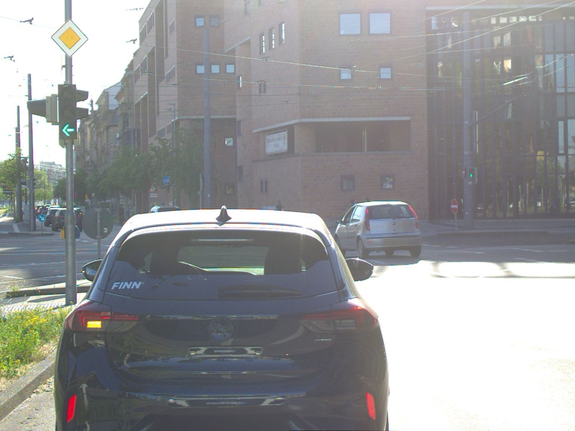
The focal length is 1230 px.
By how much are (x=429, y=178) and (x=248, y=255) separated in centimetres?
6900

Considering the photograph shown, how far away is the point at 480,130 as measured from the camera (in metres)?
66.5

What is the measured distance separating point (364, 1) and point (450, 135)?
9655 millimetres

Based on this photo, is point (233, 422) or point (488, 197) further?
point (488, 197)

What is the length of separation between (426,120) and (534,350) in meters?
62.6

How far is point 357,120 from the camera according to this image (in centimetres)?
7467

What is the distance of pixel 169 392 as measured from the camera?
18.9 ft

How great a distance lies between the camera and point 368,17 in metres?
79.5

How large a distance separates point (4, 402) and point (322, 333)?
3.58 metres

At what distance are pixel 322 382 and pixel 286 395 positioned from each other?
0.18 meters

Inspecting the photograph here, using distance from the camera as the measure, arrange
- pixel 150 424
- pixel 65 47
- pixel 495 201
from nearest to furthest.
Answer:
pixel 150 424 → pixel 65 47 → pixel 495 201

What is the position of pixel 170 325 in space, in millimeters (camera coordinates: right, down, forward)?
(-549, 513, 5755)

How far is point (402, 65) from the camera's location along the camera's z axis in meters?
74.4

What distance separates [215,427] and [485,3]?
70.9 meters

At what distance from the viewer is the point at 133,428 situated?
5712mm

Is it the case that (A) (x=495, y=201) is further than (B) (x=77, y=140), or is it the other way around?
(A) (x=495, y=201)

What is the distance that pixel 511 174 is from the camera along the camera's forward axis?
2870 inches

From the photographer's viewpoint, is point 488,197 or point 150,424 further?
point 488,197

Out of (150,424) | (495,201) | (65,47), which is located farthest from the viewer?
(495,201)

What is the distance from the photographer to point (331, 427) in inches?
228

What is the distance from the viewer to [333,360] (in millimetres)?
5818

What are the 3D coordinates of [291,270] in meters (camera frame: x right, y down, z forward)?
(0.02, 0.27, 5.98)

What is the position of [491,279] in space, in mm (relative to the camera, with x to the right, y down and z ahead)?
(3907, 1216, 23548)
